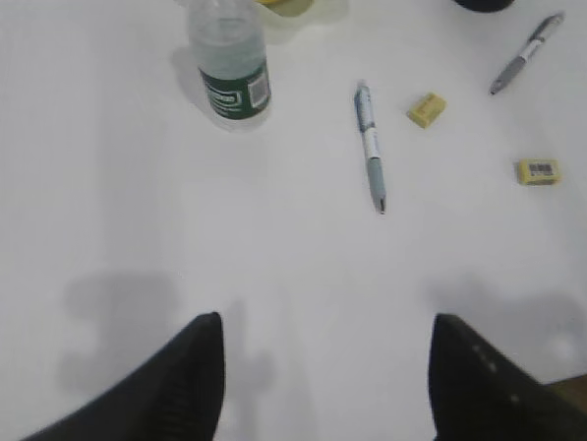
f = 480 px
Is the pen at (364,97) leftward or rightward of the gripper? The pen at (364,97)? right.
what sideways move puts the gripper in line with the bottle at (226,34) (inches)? Estimate: 2.8 inches left.
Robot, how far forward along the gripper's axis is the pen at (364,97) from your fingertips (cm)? Around 37.5 centimetres to go.
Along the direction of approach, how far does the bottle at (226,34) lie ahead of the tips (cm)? Roughly 28.8 centimetres ahead of the tips.
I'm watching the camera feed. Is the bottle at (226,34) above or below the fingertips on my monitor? The bottle at (226,34) appears above the fingertips in the photo.
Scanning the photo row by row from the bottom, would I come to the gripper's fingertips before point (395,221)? Yes.
